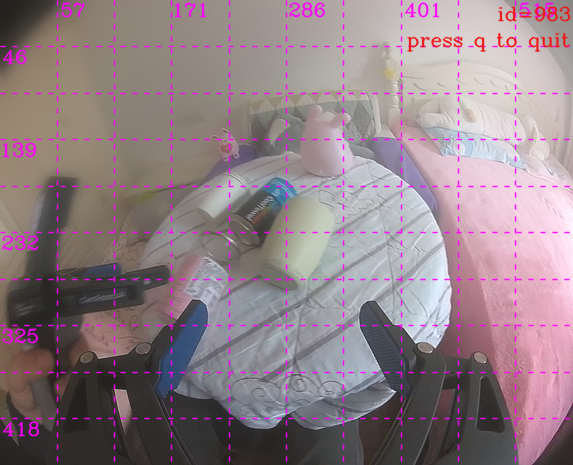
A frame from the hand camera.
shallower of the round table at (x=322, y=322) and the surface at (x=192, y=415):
The round table at (x=322, y=322).
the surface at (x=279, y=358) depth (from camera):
21.1 cm.
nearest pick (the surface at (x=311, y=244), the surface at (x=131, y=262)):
The surface at (x=311, y=244).
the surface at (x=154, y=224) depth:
110.2 cm.
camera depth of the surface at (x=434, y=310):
22.2 cm.
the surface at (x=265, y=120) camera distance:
101.0 cm.
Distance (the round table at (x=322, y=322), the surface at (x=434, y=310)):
14.9 cm.
